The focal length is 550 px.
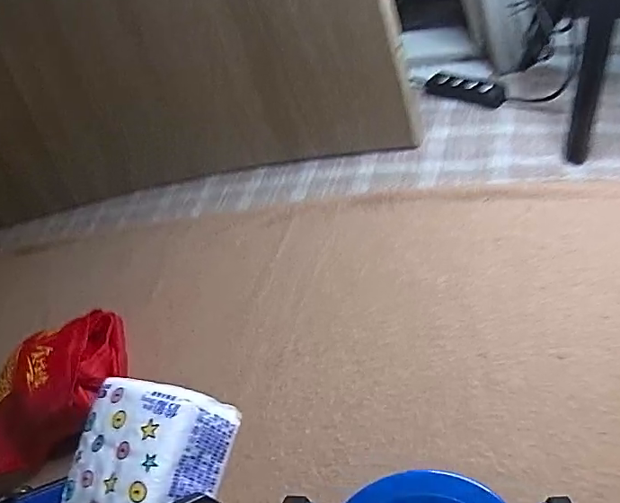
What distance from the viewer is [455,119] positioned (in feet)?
1.336

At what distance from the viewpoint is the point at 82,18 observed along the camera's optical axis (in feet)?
1.406

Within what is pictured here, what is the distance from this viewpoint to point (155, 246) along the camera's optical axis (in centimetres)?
44.6

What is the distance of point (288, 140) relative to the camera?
0.436 meters

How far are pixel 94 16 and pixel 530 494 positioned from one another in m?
0.472

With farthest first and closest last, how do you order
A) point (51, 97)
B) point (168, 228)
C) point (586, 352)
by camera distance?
1. point (51, 97)
2. point (168, 228)
3. point (586, 352)

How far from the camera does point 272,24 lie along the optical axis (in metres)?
0.377

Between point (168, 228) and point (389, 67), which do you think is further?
point (168, 228)

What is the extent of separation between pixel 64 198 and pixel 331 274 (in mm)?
390

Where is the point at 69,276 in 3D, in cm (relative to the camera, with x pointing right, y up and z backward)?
(-22.5, -1.3, -48.4)

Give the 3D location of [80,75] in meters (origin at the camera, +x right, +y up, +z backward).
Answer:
(-0.216, 0.170, -0.468)

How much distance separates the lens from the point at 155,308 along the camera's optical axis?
38.9 cm

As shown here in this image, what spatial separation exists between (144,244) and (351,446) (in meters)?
0.279

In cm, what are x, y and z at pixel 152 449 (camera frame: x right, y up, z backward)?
(-4.9, -5.6, -15.5)

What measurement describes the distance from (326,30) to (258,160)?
0.432 feet

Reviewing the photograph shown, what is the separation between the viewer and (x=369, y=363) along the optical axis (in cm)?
28.0

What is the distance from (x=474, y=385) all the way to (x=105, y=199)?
1.465 ft

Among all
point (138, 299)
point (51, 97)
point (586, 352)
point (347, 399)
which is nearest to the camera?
point (586, 352)

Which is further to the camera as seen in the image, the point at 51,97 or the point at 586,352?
the point at 51,97

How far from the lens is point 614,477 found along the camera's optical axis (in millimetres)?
188

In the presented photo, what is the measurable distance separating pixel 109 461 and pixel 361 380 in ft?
0.485

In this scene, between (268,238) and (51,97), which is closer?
(268,238)

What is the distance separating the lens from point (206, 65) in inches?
16.46
